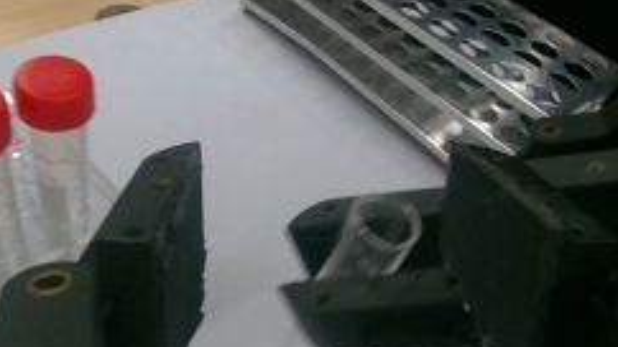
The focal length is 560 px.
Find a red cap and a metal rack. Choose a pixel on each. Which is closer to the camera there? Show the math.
Red cap: pixel (52, 82), depth ≈ 14.8 cm
Metal rack: pixel (458, 62), depth ≈ 31.8 cm
Depths: 14.8 < 31.8
Answer: red cap
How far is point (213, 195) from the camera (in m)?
0.303
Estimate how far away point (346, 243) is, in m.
0.132
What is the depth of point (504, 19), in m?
0.355
